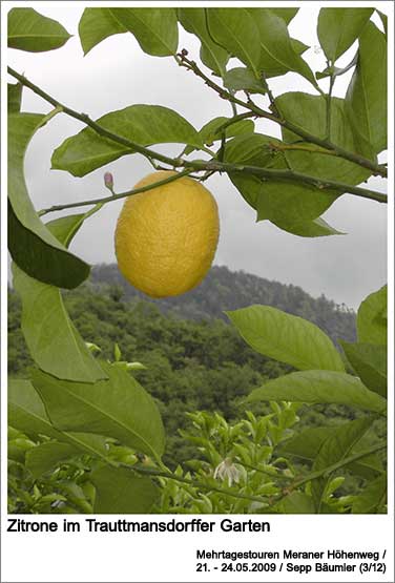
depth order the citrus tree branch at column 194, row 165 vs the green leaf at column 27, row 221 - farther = citrus tree branch
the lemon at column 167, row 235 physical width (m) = 0.070
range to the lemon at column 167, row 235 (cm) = 73.6
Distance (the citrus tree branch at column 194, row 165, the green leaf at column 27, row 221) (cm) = 18.3
